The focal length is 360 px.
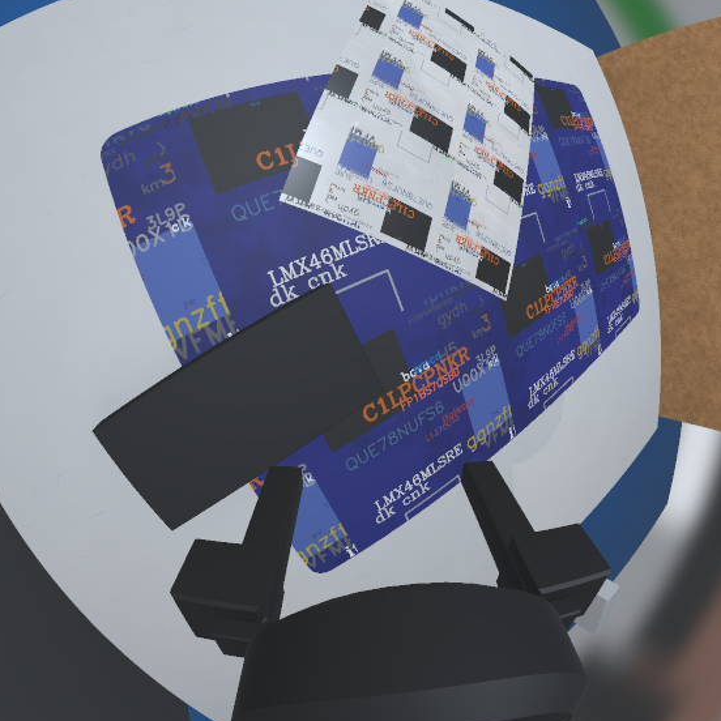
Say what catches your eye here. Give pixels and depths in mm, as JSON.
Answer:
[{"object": "box", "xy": [240, 406], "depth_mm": 196}]

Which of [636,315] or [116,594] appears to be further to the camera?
[636,315]

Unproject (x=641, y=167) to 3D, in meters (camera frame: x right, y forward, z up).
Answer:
(0.527, 0.454, 0.362)

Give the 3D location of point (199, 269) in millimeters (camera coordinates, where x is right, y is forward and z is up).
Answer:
(-96, 195, 54)

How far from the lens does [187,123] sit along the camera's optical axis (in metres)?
0.17

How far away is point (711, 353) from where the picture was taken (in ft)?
1.48

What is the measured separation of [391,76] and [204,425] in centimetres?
29.4

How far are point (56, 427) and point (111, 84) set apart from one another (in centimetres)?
22.8

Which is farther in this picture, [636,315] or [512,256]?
[636,315]

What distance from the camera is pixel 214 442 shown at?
191mm

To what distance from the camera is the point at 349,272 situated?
0.23m

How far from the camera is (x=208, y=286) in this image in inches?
7.81

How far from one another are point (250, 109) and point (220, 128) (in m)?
0.03

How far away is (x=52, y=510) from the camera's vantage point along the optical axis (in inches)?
6.46

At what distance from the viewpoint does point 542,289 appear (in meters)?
0.32

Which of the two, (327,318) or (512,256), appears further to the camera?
(512,256)

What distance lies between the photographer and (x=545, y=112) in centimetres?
30.8

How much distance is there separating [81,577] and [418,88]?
0.47m
